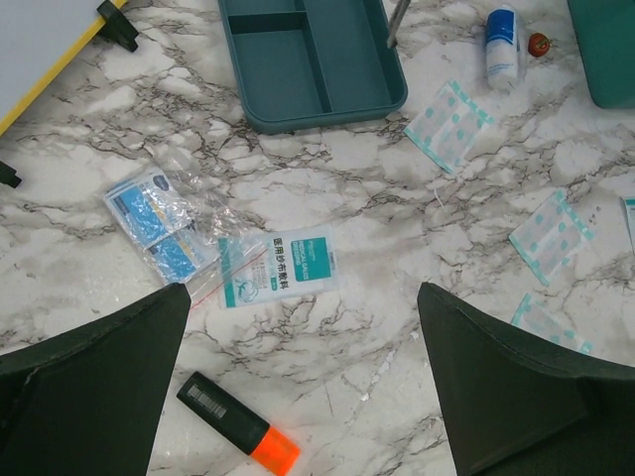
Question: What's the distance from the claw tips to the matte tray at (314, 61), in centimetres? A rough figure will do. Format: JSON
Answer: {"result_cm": 29}

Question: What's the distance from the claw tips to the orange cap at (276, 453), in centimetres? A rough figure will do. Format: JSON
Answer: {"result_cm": 21}

